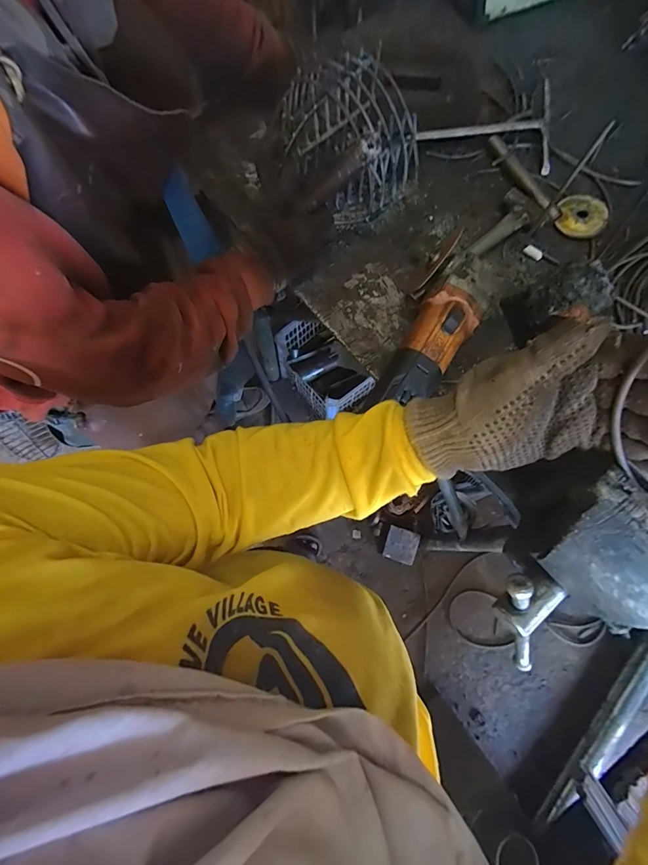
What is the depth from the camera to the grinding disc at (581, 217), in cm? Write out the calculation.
Edge pixels: (554, 220), (608, 220)
True size across the view ≈ 8.1 cm
Apparent size = 608 - 554 = 54 px
Focal length ≈ 390 px
Depth = focal length × true size / apparent size = 390 × 8.1 / 54 = 58.5 cm
